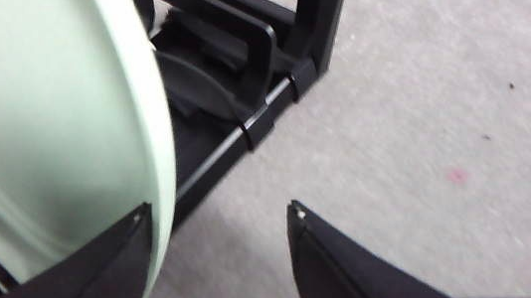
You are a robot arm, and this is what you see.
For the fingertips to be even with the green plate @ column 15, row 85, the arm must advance 6 cm.
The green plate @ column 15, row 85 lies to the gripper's left.
